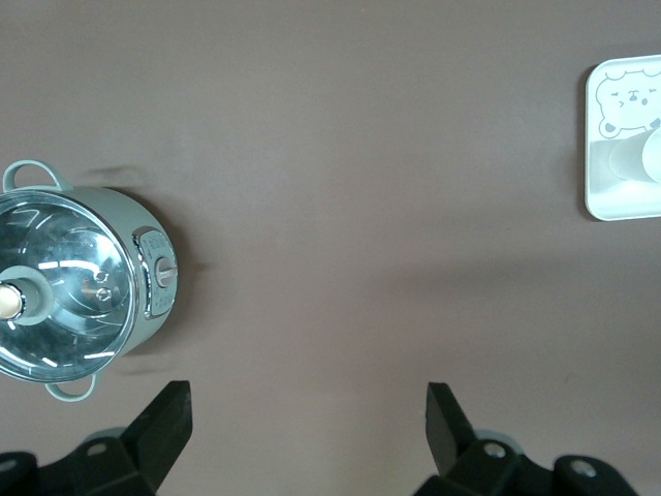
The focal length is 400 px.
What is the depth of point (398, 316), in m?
0.613
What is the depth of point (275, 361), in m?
0.628
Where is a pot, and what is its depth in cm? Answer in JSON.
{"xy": [73, 279], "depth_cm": 55.6}
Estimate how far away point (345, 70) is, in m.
0.564
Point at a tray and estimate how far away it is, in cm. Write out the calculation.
Position in the image: (620, 203)
Opposite edges: (622, 58), (622, 219)
Span in pixels = 219 - 58 = 161 px
Real span ≈ 22.2 cm
Distance = focal length * real span / span in pixels = 400 * 22.2 / 161 = 55.2 cm
